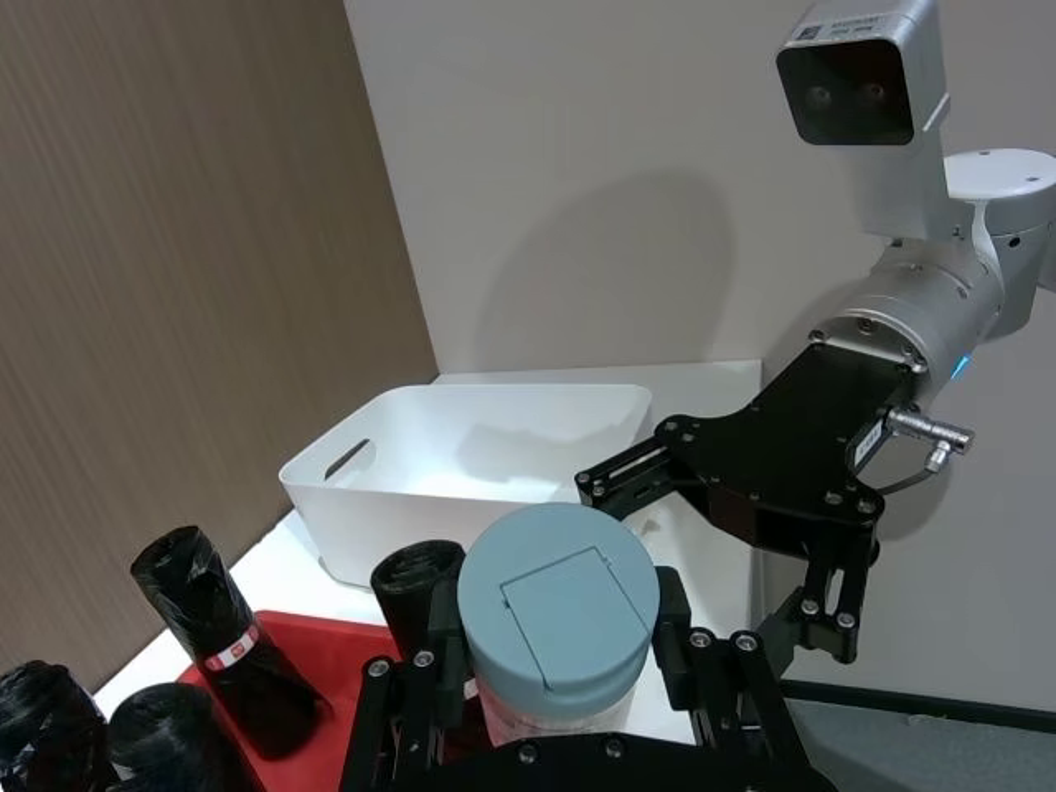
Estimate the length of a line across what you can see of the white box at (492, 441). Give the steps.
Physical size ≈ 31.5 cm
Edges: (305, 521), (627, 384)
Size in pixels = √((627 − 305)² + (521 − 384)²) = 350 px
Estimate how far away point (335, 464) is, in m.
0.643
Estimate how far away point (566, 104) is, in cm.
80.2
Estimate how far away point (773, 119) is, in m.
0.746
